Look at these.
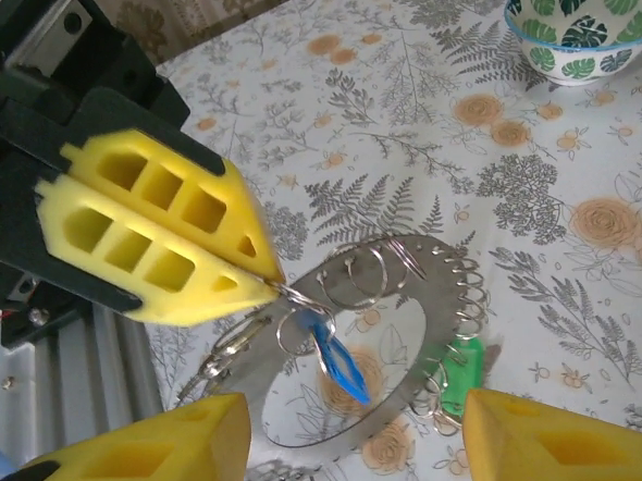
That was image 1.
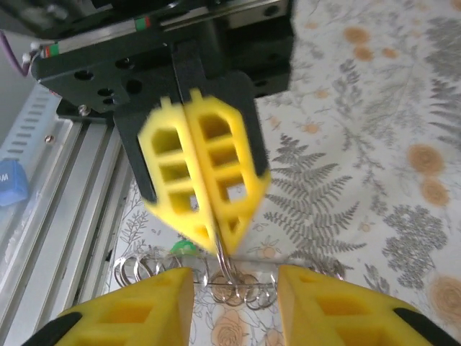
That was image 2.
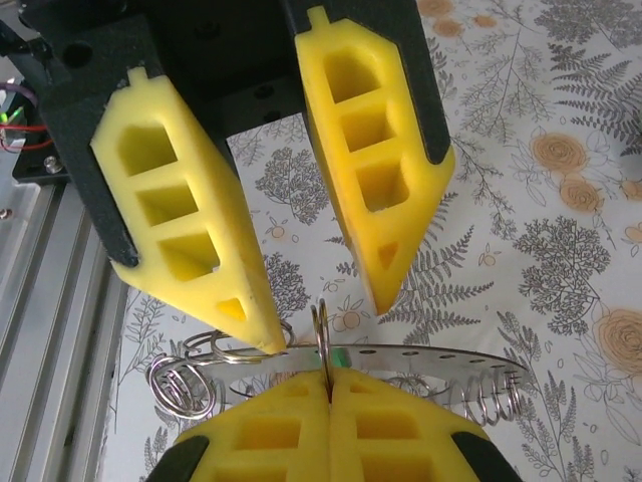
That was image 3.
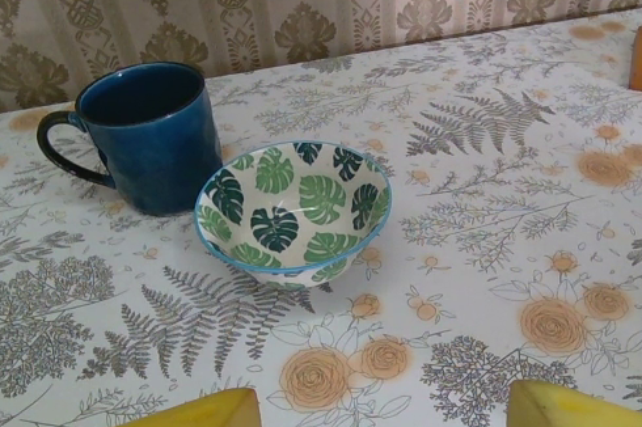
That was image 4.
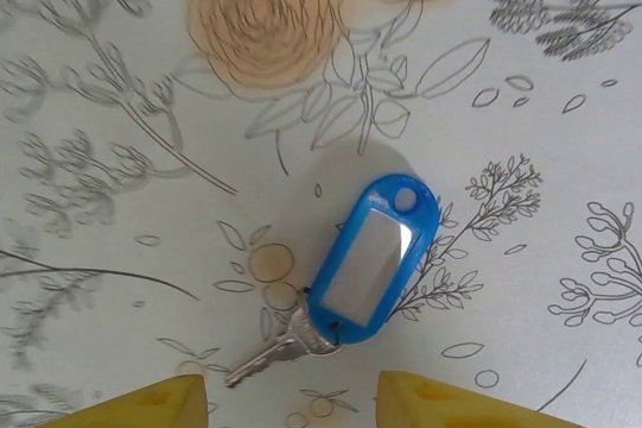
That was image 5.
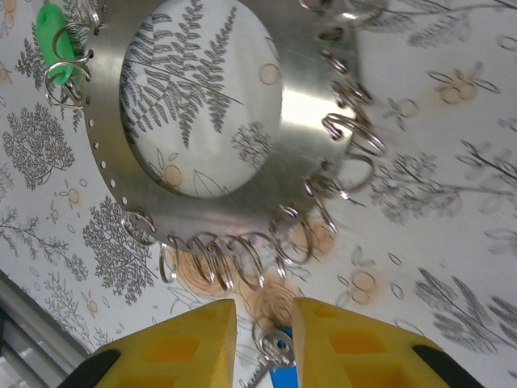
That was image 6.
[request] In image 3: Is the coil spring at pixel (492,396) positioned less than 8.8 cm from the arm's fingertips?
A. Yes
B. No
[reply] B.
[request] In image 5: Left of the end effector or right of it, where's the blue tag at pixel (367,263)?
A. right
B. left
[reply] A.
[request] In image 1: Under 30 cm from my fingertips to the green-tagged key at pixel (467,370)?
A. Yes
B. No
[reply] A.
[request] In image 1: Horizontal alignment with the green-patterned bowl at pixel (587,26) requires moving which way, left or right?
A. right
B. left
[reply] A.
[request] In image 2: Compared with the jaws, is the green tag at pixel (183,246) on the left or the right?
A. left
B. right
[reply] A.
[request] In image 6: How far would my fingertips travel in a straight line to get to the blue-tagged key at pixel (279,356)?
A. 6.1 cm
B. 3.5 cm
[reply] A.
